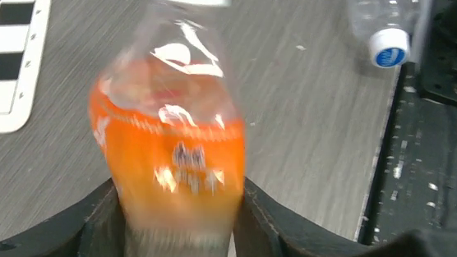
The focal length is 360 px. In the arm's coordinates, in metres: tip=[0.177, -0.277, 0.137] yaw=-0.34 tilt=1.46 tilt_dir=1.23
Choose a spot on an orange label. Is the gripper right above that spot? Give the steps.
Orange label: at (174, 161)
Going straight down, the gripper lands at: (178, 181)
Error right in the picture ~ -0.001 m
Error up in the picture ~ -0.011 m (measured parallel to the ground, though from here the point appears above the landing spot)
Picture right, in the arm's axes = (cos(yaw), sin(yaw)) = (cos(-0.34), sin(-0.34)) = (0.943, -0.333)
Picture up, in the arm's axes = (-sin(yaw), cos(yaw)) = (0.333, 0.943)
Move = error right * picture right + error up * picture up = -0.001 * (0.943, -0.333) + (-0.011) * (0.333, 0.943) = (-0.005, -0.010) m
Target = tip + move = (0.177, -0.277) + (-0.005, -0.010) = (0.172, -0.287) m
Length of the move = sqrt((-0.005)**2 + (-0.010)**2) = 0.011 m
Lined up (within 0.02 m)? 0.011 < 0.02, so yes
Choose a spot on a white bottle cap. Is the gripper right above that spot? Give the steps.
White bottle cap: at (390, 46)
Going straight down, the gripper lands at: (178, 181)
Error right in the picture ~ 0.189 m
Error up in the picture ~ 0.176 m
Picture right, in the arm's axes = (cos(yaw), sin(yaw)) = (cos(-0.34), sin(-0.34)) = (0.943, -0.333)
Picture up, in the arm's axes = (-sin(yaw), cos(yaw)) = (0.333, 0.943)
Move = error right * picture right + error up * picture up = 0.189 * (0.943, -0.333) + 0.176 * (0.333, 0.943) = (0.237, 0.103) m
Target = tip + move = (0.177, -0.277) + (0.237, 0.103) = (0.414, -0.174) m
Length of the move = sqrt(0.237**2 + 0.103**2) = 0.258 m
Lined up (within 0.02 m)? 0.258 >= 0.02, so no
